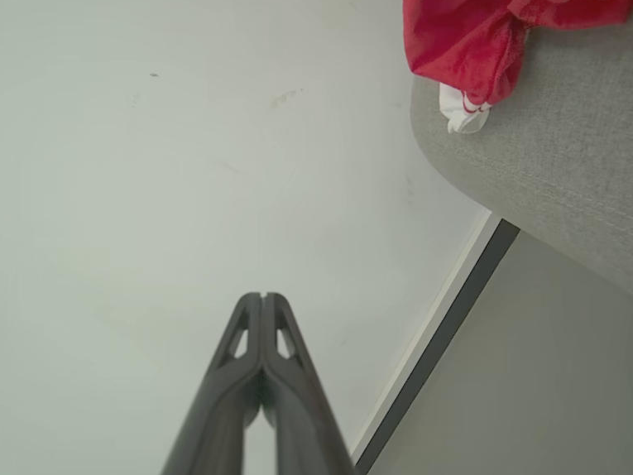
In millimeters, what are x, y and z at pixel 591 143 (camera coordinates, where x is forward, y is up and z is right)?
(219, 46, 135)

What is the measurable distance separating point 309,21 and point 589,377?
567mm

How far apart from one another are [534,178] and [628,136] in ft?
0.22

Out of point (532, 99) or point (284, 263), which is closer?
point (532, 99)

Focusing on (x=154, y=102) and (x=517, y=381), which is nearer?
(x=154, y=102)

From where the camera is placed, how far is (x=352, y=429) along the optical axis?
32.14 inches

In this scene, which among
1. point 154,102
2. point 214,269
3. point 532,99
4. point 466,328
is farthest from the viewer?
point 466,328

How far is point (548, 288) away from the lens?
24.70 inches

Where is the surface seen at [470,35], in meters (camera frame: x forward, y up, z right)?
(0.239, 0.109, 0.082)

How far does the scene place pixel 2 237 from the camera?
53.5 centimetres

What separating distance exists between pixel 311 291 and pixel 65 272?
39.0 centimetres

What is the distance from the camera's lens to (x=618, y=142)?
0.20 m

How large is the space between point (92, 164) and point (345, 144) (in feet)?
1.15

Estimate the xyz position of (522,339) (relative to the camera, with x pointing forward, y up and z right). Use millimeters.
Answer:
(638, -157, 311)

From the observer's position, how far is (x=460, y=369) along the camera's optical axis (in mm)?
735

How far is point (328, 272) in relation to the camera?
2.176 ft

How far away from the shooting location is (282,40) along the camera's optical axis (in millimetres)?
523

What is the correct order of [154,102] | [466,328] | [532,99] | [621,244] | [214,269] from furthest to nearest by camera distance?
[466,328] > [214,269] > [154,102] > [532,99] > [621,244]

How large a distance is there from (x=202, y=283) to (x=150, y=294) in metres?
0.09

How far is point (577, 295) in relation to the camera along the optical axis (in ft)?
1.90

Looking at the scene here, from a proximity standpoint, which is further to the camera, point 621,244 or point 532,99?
point 532,99

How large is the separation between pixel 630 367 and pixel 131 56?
0.70 m

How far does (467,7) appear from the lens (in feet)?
0.77
